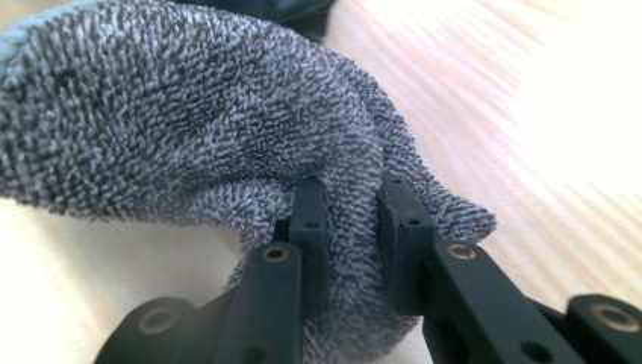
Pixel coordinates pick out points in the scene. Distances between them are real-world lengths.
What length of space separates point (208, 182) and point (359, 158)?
0.135ft

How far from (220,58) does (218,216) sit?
0.133ft

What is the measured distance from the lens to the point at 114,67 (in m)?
0.073

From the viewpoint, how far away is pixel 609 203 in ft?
0.452

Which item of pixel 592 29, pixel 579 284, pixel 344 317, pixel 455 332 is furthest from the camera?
pixel 592 29

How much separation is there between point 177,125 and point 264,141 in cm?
2.1

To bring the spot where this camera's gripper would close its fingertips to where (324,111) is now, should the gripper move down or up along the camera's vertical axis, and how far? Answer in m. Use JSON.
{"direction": "up", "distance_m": 0.025}

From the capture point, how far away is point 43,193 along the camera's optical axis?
2.93 inches

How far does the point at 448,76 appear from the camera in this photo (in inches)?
5.87

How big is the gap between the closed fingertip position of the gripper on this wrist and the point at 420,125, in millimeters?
53

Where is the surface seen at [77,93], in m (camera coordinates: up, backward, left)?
(0.020, -0.073, 0.054)

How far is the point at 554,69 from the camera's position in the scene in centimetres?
15.7

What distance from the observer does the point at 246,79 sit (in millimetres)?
84

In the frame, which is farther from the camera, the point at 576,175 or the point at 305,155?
the point at 576,175

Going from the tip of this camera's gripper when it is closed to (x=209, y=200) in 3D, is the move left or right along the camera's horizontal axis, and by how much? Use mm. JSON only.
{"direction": "left", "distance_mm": 39}

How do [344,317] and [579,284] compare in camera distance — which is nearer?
[344,317]

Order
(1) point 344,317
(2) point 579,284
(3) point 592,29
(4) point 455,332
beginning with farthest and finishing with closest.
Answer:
(3) point 592,29 → (2) point 579,284 → (1) point 344,317 → (4) point 455,332

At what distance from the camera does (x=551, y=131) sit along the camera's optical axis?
0.146 meters

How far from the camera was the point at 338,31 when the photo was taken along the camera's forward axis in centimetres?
15.1

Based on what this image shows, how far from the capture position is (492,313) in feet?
0.167

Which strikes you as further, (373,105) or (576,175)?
(576,175)

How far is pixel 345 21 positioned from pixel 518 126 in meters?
0.091

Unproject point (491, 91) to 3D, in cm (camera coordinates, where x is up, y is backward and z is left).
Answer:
(4.1, -14.9, -7.8)

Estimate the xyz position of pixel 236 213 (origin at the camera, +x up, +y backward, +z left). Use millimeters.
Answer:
(-8, -87, 22)

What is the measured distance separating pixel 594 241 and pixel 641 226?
0.078ft

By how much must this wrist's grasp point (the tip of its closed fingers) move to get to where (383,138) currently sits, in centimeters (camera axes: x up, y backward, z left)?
(1.9, 1.3, -1.0)

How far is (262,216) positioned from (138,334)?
0.040 meters
